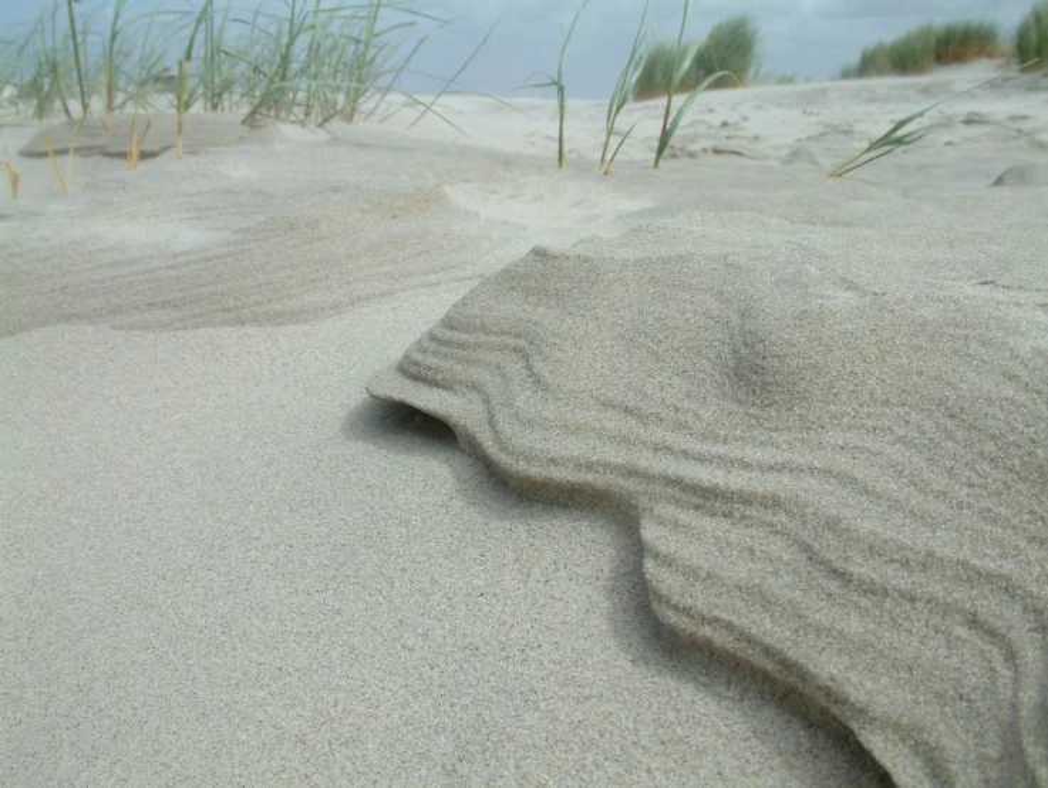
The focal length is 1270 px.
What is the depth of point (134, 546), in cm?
98.5
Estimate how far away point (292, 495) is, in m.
1.008
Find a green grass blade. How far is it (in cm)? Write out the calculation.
Pixel: (684, 110)
Opposite edges: (654, 165), (718, 71)
Span in pixels = sqrt((718 - 654)**2 + (165 - 71)**2) = 114 px
Real span ~ 15.0 cm
Distance from the camera = focal length * real span / span in pixels = 1270 * 15.0 / 114 = 167.1 cm
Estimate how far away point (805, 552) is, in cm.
86.7
